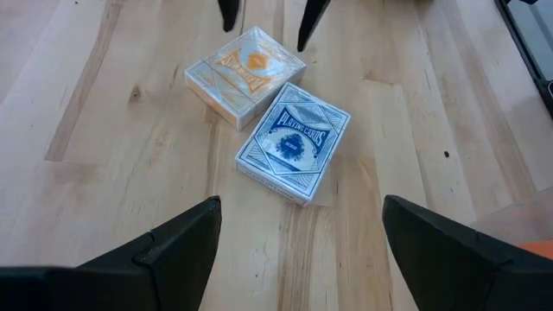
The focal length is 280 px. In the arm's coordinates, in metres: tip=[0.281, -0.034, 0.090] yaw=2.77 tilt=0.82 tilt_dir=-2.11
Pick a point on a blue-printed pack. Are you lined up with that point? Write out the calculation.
Blue-printed pack: at (287, 151)
Where the gripper would land if it went straight down: (267, 247)
Gap right in the picture ≈ 0.012 m
Gap up in the picture ≈ 0.071 m
Picture right, in the arm's axes = (cos(yaw), sin(yaw)) = (cos(2.77), sin(2.77)) = (-0.932, 0.363)
Picture up, in the arm's axes = (-sin(yaw), cos(yaw)) = (-0.363, -0.932)
Move = gap right × picture right + gap up × picture up = 0.012 × (-0.932, 0.363) + 0.071 × (-0.363, -0.932) = (-0.037, -0.062) m
New position = tip + move = (0.281, -0.034) + (-0.037, -0.062) = (0.244, -0.096) m
Length of the move = √((-0.037)² + (-0.062)²) = 0.072 m
Lined up (within 0.02 m)? 0.072 ≥ 0.02, so no
